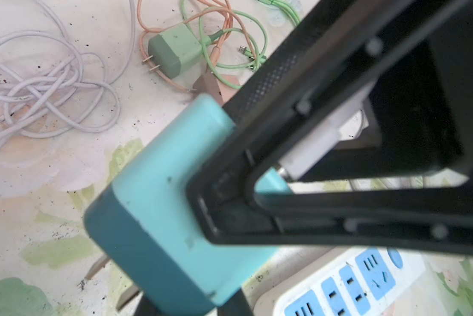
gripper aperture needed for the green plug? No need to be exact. about 0.05 m
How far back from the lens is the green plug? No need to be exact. about 0.29 m
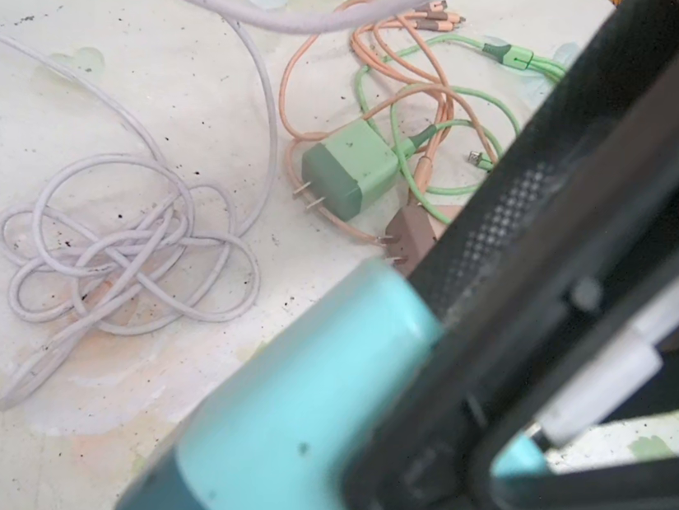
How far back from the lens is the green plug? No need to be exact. about 0.31 m
